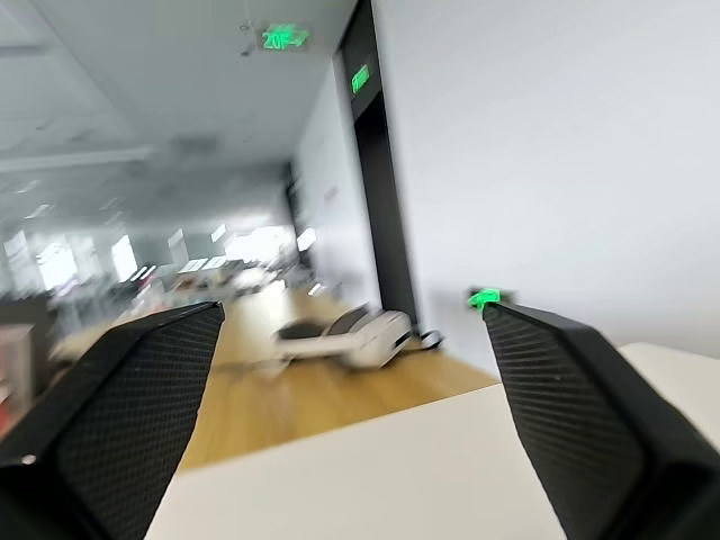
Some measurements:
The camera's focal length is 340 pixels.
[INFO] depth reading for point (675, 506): 0.045 m
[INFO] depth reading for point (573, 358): 0.063 m
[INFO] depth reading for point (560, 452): 0.067 m
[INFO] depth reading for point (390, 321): 0.619 m
